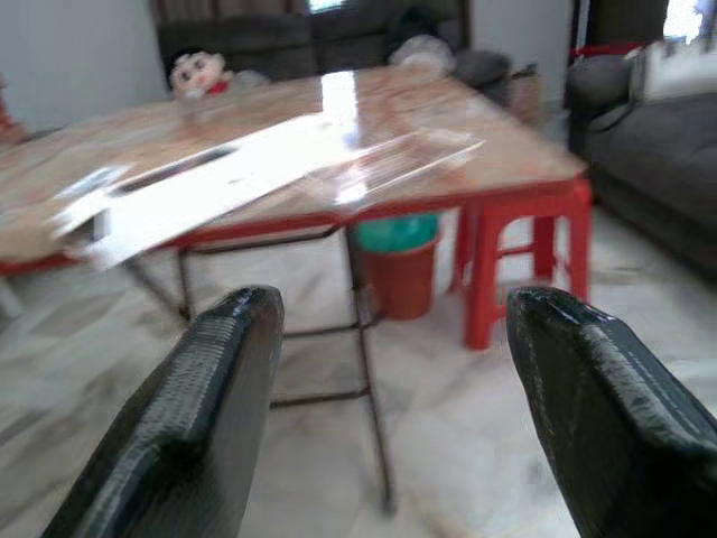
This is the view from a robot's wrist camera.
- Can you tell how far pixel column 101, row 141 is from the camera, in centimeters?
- 83.1 centimeters
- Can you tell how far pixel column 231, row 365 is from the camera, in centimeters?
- 6.5 centimeters
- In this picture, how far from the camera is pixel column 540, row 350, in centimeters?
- 8.5 centimeters
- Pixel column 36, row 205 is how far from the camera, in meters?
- 0.548 meters
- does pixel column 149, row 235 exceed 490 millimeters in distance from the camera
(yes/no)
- no
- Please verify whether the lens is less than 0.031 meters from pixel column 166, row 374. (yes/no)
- no
